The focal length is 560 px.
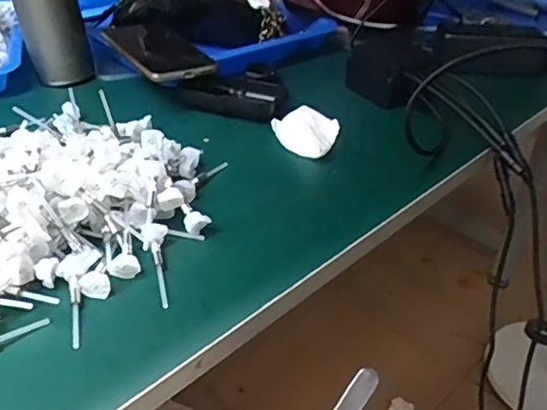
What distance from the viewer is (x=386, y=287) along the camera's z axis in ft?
4.163

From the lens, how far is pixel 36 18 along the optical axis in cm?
59.1

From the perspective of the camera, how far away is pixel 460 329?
1.181m

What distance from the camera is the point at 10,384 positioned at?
12.01 inches

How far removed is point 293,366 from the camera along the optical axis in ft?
3.750

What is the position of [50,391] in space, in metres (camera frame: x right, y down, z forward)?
(-0.122, 0.102, 0.303)

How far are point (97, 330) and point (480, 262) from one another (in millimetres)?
1152

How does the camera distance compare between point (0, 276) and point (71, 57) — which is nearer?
point (0, 276)

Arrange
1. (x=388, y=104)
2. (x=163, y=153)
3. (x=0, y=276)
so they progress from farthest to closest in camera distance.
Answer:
(x=388, y=104) > (x=163, y=153) > (x=0, y=276)

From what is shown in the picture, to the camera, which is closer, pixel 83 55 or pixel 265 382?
pixel 83 55

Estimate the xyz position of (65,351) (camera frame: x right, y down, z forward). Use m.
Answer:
(-0.121, 0.086, 0.324)

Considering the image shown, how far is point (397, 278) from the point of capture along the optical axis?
4.198 ft

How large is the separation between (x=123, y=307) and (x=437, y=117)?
1.122 feet

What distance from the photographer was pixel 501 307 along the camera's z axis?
1.326 metres

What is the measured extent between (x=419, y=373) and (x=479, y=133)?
760 mm

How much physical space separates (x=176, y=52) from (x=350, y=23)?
22.9cm

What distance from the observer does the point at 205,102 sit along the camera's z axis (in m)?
0.571

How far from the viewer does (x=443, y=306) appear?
4.021 ft

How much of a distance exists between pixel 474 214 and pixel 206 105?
89.8 cm

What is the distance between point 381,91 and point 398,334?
0.749 m

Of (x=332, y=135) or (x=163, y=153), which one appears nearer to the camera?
(x=163, y=153)

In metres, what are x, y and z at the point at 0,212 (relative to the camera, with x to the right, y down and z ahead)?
(-0.178, 0.005, 0.362)

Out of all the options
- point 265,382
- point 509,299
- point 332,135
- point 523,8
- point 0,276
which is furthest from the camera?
point 509,299
